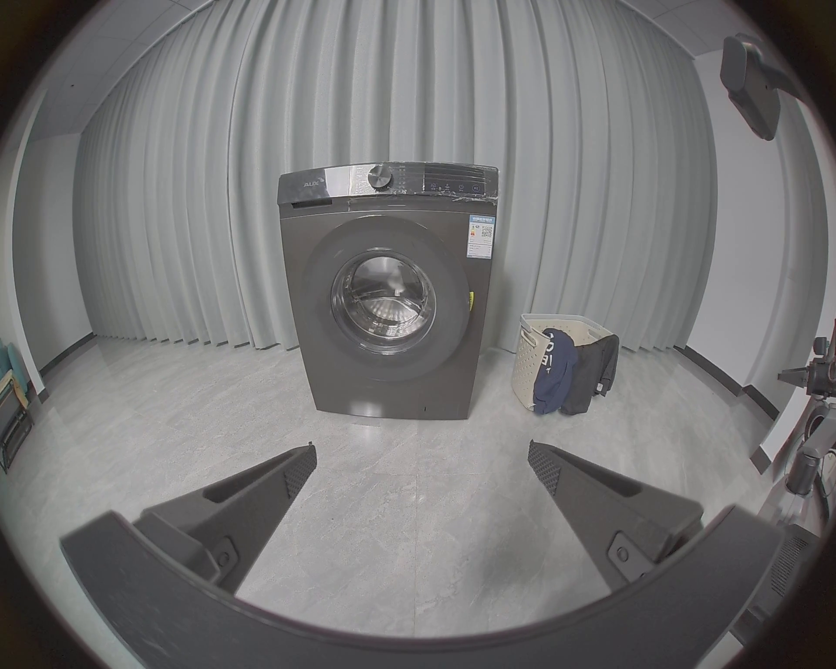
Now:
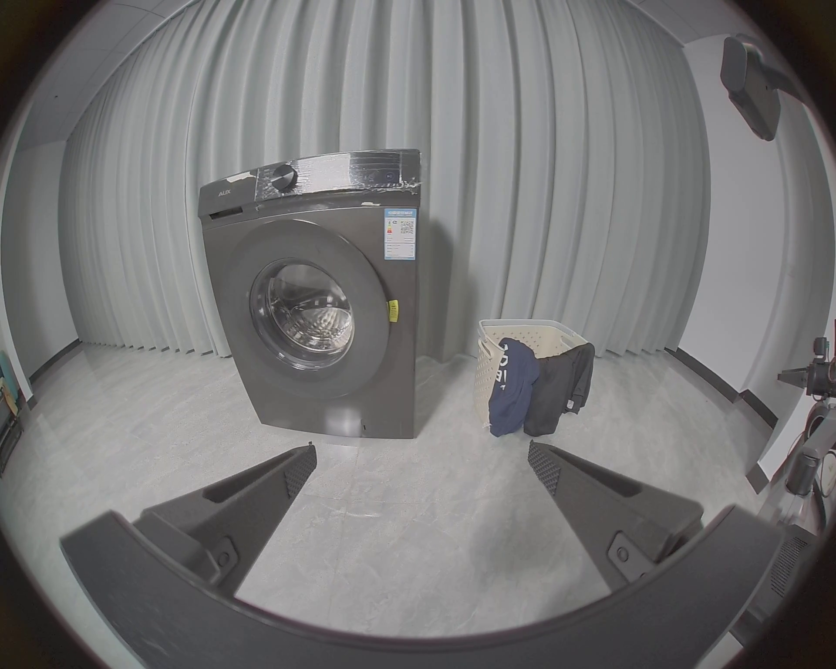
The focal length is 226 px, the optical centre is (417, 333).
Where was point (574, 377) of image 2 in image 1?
[603, 363]
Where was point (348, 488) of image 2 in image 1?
[414, 464]
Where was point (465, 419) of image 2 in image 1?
[507, 403]
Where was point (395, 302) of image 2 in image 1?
[471, 294]
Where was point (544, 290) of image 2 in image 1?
[569, 289]
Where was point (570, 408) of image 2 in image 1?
[599, 390]
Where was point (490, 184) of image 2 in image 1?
[526, 193]
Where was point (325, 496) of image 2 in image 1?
[394, 473]
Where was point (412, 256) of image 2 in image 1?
[488, 256]
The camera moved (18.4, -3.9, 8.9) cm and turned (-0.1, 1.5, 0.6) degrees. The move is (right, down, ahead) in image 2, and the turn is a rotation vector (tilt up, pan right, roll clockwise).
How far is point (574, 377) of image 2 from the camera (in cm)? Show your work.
In image 1: (603, 363)
Lens distortion: too large to triangulate
Depth: about 65.8 cm
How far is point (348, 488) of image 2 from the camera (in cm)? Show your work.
In image 1: (414, 464)
Lens distortion: too large to triangulate
Depth: about 57.8 cm
